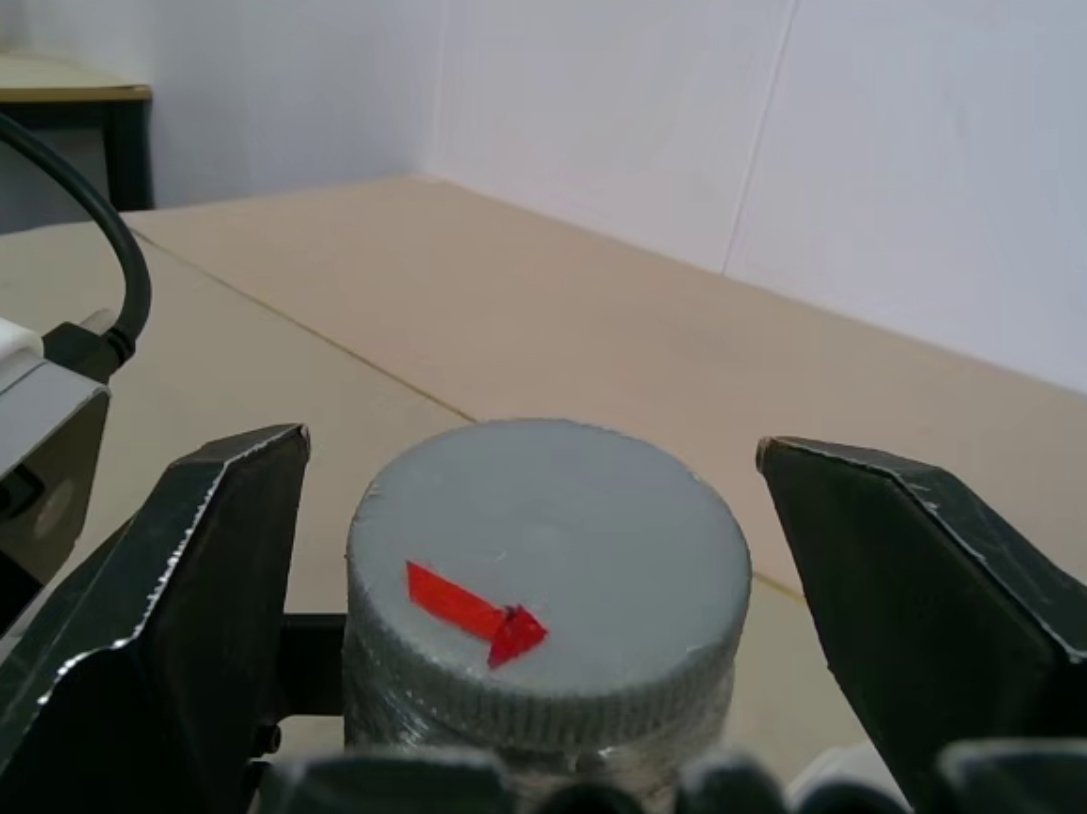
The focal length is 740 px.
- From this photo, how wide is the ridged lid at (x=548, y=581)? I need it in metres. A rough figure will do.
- 0.04 m
